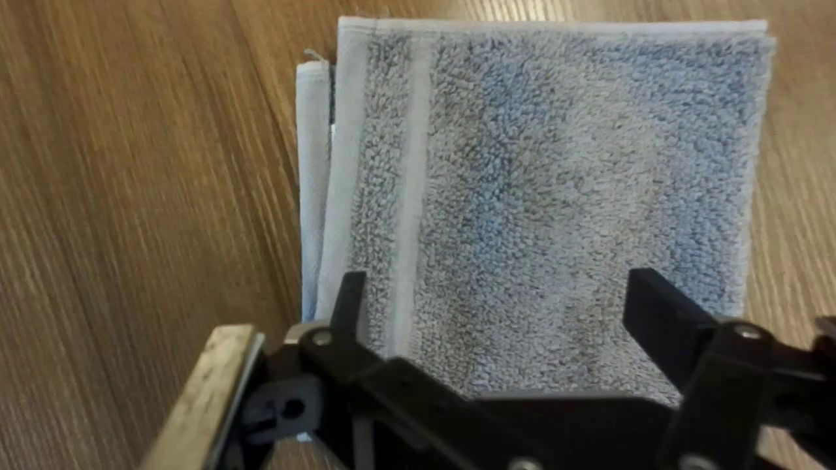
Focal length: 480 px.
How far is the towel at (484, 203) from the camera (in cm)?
19.2
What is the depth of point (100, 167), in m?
0.195
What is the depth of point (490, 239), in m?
0.191
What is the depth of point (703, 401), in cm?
8.5
